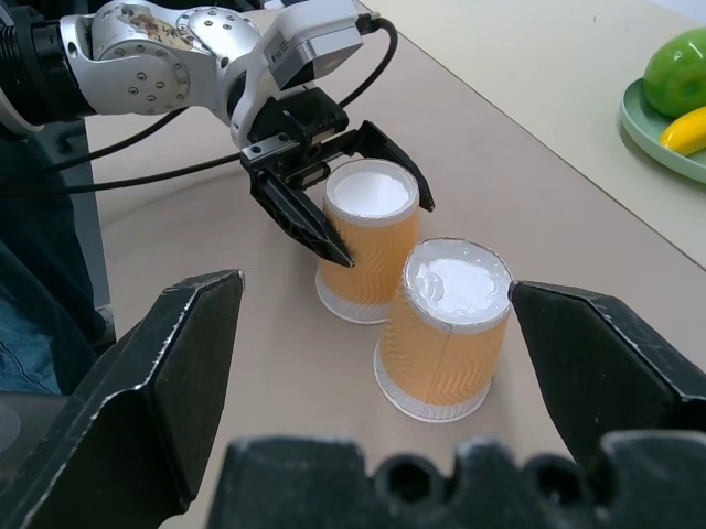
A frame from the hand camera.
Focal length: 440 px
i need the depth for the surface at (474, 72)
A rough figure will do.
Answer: 0.52 metres
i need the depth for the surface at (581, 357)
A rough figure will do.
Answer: 0.08 metres
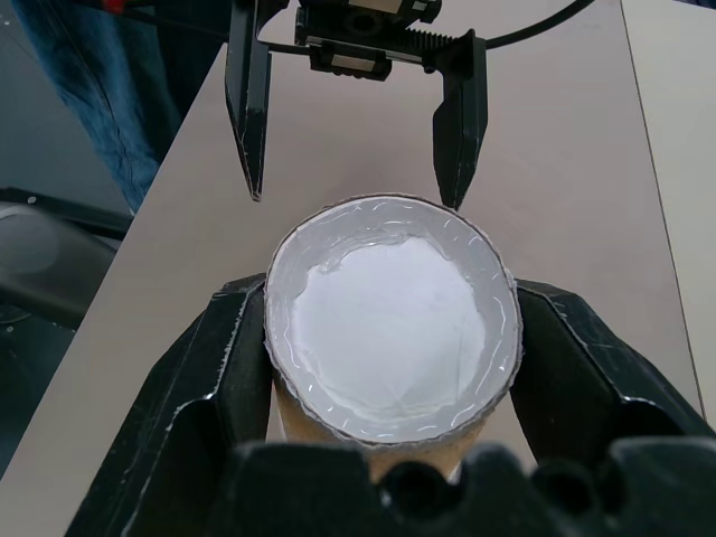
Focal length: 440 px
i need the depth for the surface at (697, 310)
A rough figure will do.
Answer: 0.32 metres
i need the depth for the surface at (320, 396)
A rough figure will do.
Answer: 0.08 metres
